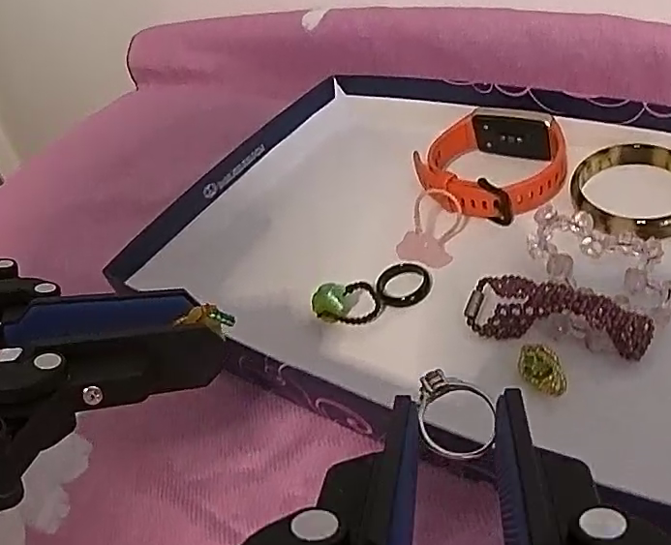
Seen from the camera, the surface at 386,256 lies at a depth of 259 millimetres.
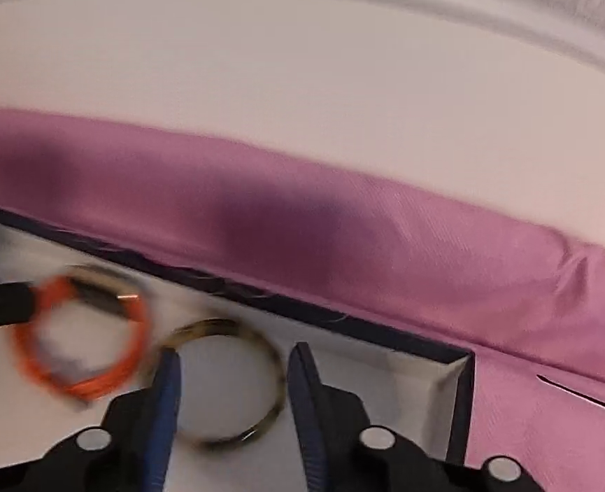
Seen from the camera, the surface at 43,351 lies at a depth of 176 millimetres.
